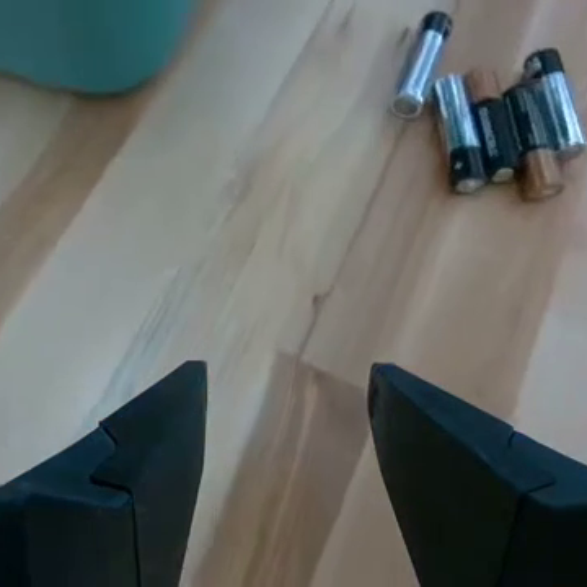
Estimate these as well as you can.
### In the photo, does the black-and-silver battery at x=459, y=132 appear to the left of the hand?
no

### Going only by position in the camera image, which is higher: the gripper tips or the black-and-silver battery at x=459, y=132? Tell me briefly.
The black-and-silver battery at x=459, y=132 is higher in the camera image.

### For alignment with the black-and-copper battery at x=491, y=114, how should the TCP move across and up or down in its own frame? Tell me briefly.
The gripper should go 0.09 metres right and 0.05 metres up.

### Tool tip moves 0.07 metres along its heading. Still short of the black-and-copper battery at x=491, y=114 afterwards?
yes

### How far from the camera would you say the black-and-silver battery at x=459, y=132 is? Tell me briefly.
I'd say 0.21 metres.

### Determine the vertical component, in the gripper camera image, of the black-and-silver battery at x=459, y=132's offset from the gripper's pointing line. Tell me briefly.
It's 0.05 metres up.

